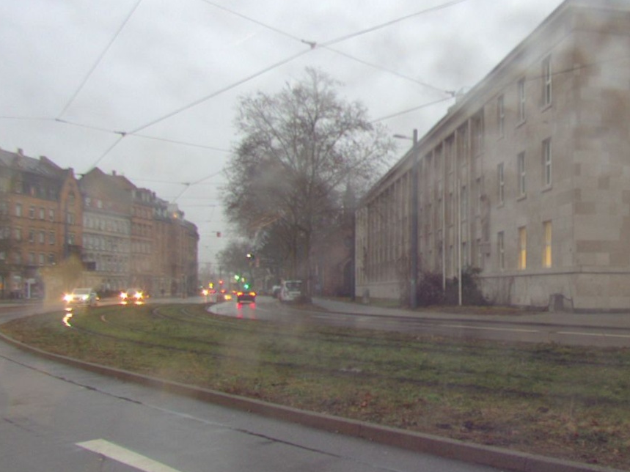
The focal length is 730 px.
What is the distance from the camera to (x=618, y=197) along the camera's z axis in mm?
27893

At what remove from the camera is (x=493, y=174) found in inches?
1517

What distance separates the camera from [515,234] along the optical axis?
34852 mm

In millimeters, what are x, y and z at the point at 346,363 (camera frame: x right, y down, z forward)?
(591, 2233, 13267)

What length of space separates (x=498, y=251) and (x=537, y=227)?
5889 millimetres

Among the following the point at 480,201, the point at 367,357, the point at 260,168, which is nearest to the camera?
the point at 367,357

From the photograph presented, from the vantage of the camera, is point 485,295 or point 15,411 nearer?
point 15,411

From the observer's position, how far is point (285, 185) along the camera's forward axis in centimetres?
5462

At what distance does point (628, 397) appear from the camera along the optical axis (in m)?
8.22

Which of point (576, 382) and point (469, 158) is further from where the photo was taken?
point (469, 158)

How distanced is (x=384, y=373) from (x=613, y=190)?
19978mm

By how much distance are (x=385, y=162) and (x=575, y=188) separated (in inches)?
1180

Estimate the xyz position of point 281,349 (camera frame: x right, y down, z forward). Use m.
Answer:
(-0.70, 2.51, 16.83)

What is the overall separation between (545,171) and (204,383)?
24.4 meters

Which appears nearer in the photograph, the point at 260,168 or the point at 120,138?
the point at 120,138

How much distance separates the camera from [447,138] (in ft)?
161

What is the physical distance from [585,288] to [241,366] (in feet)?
61.7

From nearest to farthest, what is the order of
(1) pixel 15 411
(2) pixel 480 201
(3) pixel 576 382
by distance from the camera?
1. (1) pixel 15 411
2. (3) pixel 576 382
3. (2) pixel 480 201

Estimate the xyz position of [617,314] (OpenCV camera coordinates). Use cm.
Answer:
(1202, 301, 2749)

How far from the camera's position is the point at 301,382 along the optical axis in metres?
10.5

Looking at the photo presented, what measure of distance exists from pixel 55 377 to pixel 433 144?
43204mm

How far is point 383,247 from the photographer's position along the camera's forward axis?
76.1 m

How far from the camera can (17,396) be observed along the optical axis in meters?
10.7
